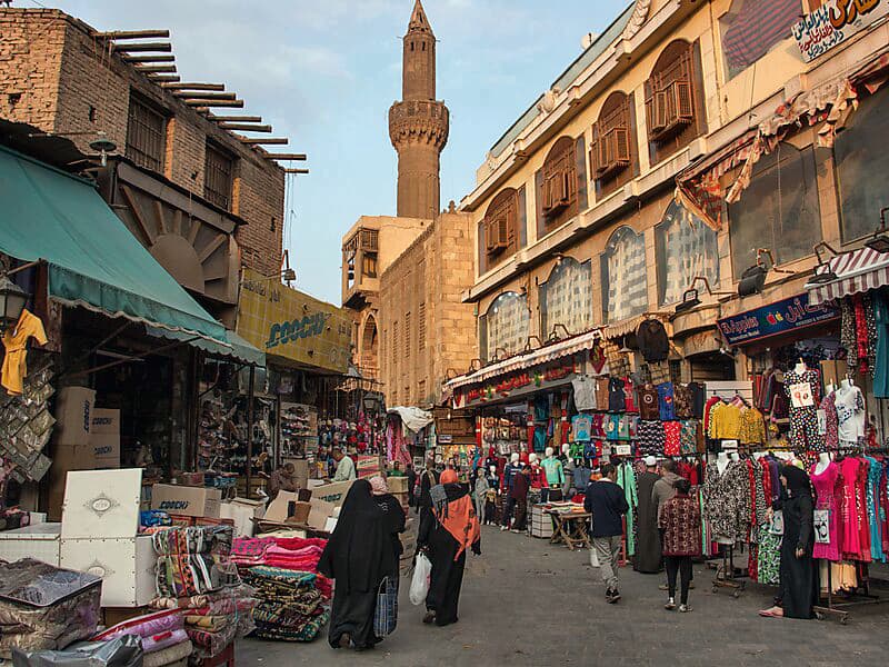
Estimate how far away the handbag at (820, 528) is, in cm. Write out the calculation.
Opposite edges: (821, 509), (822, 543)
Real size ≈ 35.3 cm
Size in the image = √((822 - 821)² + (543 - 509)²) = 34 px
Focal length ≈ 720 px
Distance = focal length × real size / size in the image = 720 × 35.3 / 34 = 747.5 cm
